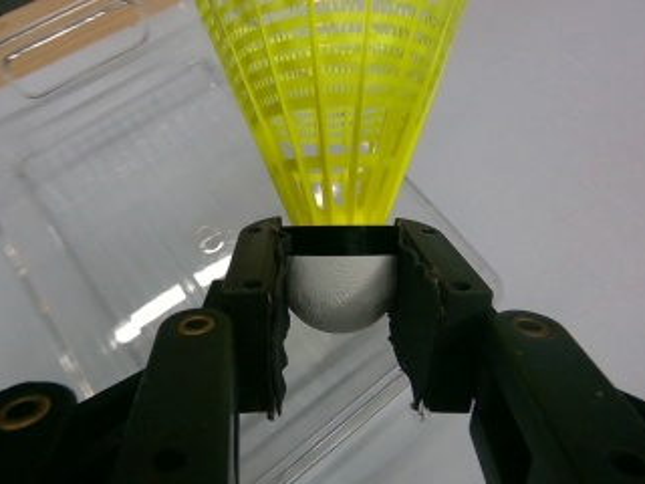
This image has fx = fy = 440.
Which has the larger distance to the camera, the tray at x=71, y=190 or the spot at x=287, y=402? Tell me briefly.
It would be the tray at x=71, y=190.
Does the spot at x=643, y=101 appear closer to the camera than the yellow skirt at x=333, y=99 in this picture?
no
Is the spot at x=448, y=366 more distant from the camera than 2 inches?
yes
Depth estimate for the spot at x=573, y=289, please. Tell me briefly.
I'd say 10.4 inches.
